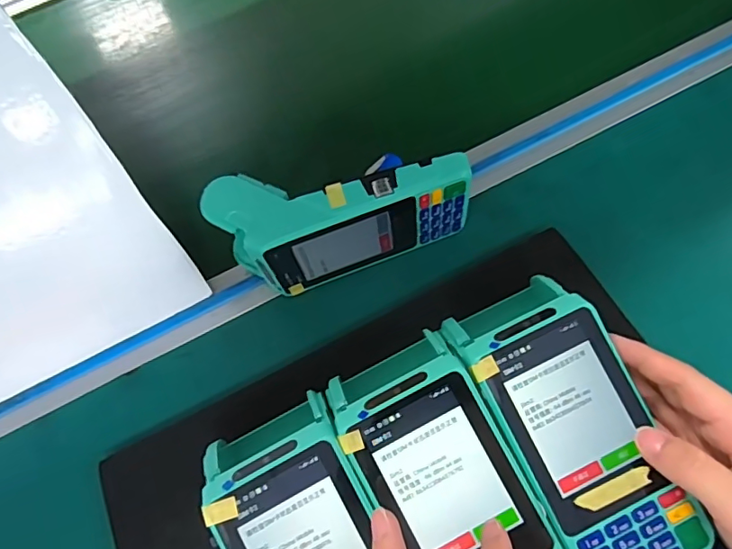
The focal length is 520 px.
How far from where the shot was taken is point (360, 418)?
26.5 cm

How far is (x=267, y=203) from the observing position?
319 millimetres

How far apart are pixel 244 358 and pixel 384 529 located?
0.200 meters

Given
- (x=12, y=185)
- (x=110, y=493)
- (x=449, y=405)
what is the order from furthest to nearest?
(x=12, y=185) → (x=110, y=493) → (x=449, y=405)

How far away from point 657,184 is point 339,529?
0.340 metres

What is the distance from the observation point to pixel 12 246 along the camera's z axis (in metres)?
0.676

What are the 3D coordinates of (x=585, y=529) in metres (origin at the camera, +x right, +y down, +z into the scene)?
(0.112, 0.130, 0.252)

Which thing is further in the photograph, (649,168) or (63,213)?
(63,213)

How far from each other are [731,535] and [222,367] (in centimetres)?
31.5

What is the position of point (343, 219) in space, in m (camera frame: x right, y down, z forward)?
(-0.013, -0.033, 0.319)

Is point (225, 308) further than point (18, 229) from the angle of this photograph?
No

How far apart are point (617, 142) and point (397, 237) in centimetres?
19.5

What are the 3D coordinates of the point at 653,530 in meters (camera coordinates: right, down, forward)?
(0.147, 0.131, 0.251)

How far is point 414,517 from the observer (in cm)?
25.4

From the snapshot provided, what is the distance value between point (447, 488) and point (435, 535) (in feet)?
0.078

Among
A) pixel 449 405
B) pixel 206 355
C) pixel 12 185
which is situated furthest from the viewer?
pixel 12 185

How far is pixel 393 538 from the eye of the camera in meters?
0.209

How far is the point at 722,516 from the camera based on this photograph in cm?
22.0

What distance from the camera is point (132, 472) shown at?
0.322m

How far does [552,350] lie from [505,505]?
0.275 ft

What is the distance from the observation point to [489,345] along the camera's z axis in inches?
10.74

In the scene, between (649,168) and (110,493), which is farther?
(649,168)

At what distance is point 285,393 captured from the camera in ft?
1.160
